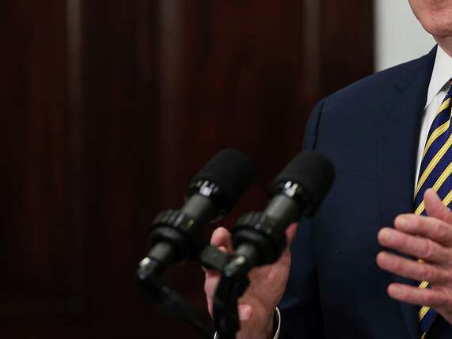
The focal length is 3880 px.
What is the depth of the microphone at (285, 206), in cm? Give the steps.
Opposite edges: (323, 155), (228, 276)
Real span across the line of sight ≈ 15.1 cm
Apparent span = sqrt((323 - 228)^2 + (276 - 155)^2) = 154 px
Depth = focal length * real span / apparent span = 3880 * 15.1 / 154 = 380.4 cm
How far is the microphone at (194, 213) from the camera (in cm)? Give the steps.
Opposite edges: (249, 157), (138, 280)
Real span across the line of sight ≈ 16.2 cm
Apparent span = sqrt((249 - 138)^2 + (280 - 157)^2) = 166 px
Depth = focal length * real span / apparent span = 3880 * 16.2 / 166 = 378.7 cm
